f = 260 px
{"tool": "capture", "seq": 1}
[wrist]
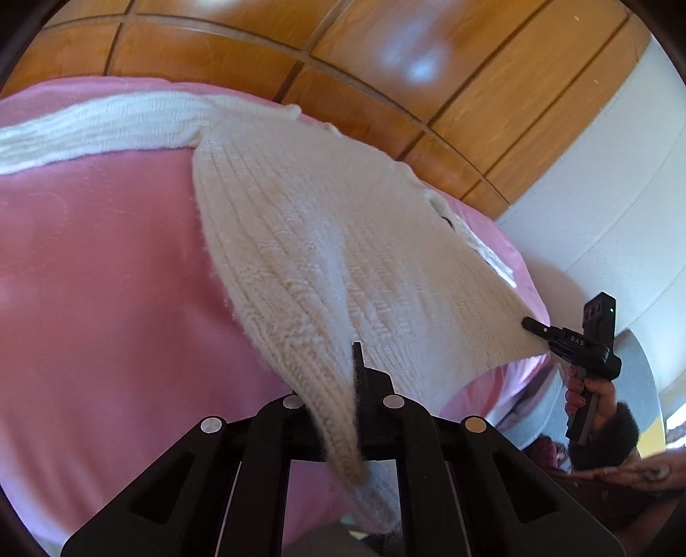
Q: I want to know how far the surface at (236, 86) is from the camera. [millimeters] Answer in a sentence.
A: Seen from the camera, the surface at (236, 86) lies at a depth of 383mm.
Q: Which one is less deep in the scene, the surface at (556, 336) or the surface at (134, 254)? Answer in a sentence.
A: Checking the surface at (556, 336) against the surface at (134, 254), the one with less depth is the surface at (134, 254).
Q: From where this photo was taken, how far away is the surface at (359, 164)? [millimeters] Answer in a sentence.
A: Along the camera's viewing axis, the surface at (359, 164) is 350mm out.
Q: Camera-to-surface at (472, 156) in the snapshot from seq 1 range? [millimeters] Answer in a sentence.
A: Measured from the camera, the surface at (472, 156) in the snapshot from seq 1 is 737mm away.
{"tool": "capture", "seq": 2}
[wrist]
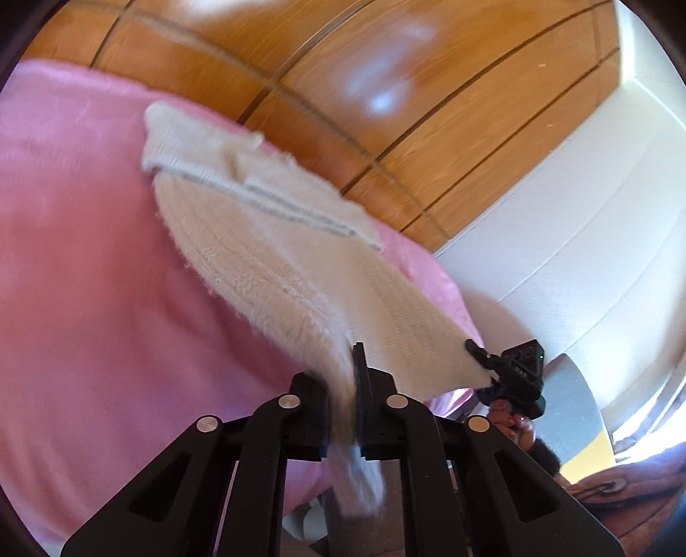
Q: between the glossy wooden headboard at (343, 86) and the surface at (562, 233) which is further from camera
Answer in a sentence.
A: Checking the glossy wooden headboard at (343, 86) against the surface at (562, 233), the farther from the camera turns out to be the surface at (562, 233).
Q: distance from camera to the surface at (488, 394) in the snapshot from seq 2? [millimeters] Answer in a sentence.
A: Relative to the camera, the surface at (488, 394) in the snapshot from seq 2 sits at a depth of 325mm.
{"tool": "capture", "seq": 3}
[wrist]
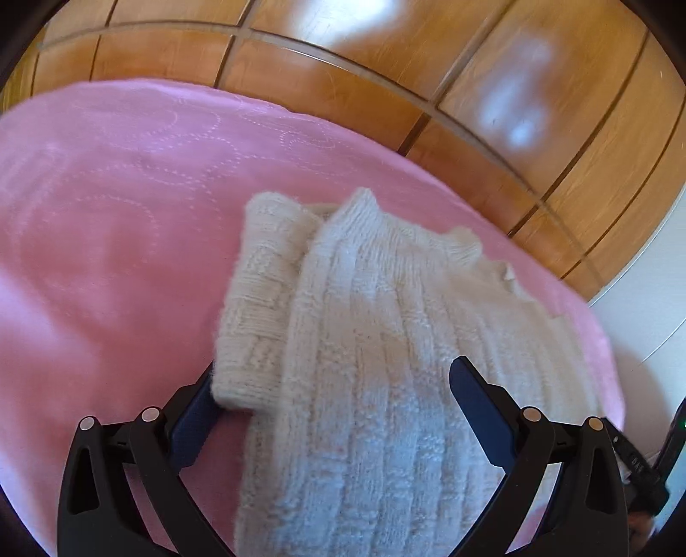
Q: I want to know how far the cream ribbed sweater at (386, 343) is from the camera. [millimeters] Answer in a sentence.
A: The cream ribbed sweater at (386, 343) is at a depth of 118mm.
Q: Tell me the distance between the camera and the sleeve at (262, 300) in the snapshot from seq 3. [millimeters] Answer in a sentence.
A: The estimated depth of the sleeve at (262, 300) in the snapshot from seq 3 from the camera is 114mm.
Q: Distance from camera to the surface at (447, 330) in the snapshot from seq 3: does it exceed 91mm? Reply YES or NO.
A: YES.
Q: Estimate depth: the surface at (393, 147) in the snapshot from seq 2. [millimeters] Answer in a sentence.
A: Looking through the camera, the surface at (393, 147) in the snapshot from seq 2 is about 679mm away.
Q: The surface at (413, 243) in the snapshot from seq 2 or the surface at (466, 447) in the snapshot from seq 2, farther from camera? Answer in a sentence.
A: When the surface at (413, 243) in the snapshot from seq 2 and the surface at (466, 447) in the snapshot from seq 2 are compared by camera distance, the farther is the surface at (413, 243) in the snapshot from seq 2.
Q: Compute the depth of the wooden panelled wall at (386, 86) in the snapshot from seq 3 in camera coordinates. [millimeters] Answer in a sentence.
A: The range from the camera to the wooden panelled wall at (386, 86) in the snapshot from seq 3 is 379mm.
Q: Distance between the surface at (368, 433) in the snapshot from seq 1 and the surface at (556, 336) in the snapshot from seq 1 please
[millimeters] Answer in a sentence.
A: The real-world distance between the surface at (368, 433) in the snapshot from seq 1 and the surface at (556, 336) in the snapshot from seq 1 is approximately 330mm.
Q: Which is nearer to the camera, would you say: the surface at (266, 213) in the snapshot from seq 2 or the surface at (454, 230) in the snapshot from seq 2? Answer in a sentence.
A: Comparing how far the surface at (266, 213) in the snapshot from seq 2 and the surface at (454, 230) in the snapshot from seq 2 are from the camera, the nearer is the surface at (266, 213) in the snapshot from seq 2.
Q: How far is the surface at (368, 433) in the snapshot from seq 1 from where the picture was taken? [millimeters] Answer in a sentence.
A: The surface at (368, 433) in the snapshot from seq 1 sits 71mm from the camera.
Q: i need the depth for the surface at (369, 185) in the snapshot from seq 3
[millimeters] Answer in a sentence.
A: Relative to the camera, the surface at (369, 185) in the snapshot from seq 3 sits at a depth of 315mm.
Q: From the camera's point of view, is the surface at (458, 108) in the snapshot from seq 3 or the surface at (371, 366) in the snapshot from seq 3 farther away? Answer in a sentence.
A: Of the surface at (371, 366) in the snapshot from seq 3 and the surface at (458, 108) in the snapshot from seq 3, the camera is farther from the surface at (458, 108) in the snapshot from seq 3.
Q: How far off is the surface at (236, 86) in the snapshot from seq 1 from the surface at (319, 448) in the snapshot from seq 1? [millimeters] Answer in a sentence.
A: The direct distance between the surface at (319, 448) in the snapshot from seq 1 and the surface at (236, 86) in the snapshot from seq 1 works out to 588mm.
